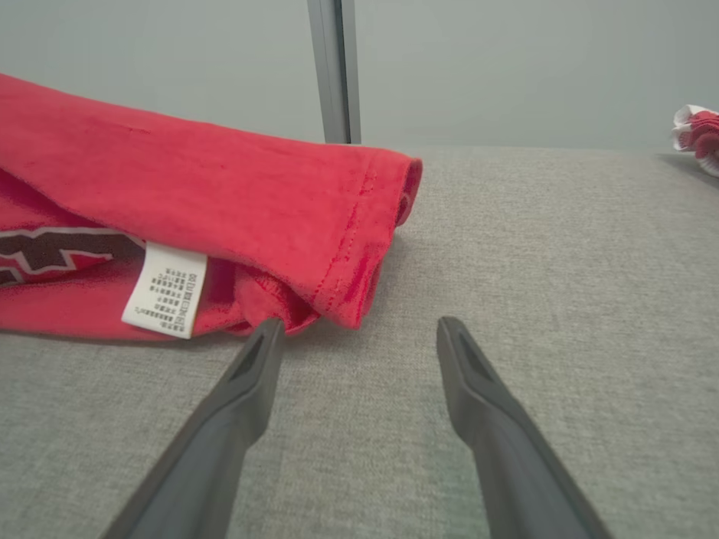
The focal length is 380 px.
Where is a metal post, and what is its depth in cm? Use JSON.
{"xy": [331, 65], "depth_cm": 58.5}
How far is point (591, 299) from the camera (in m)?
0.15
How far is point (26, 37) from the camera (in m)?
0.63
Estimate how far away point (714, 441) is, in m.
0.10
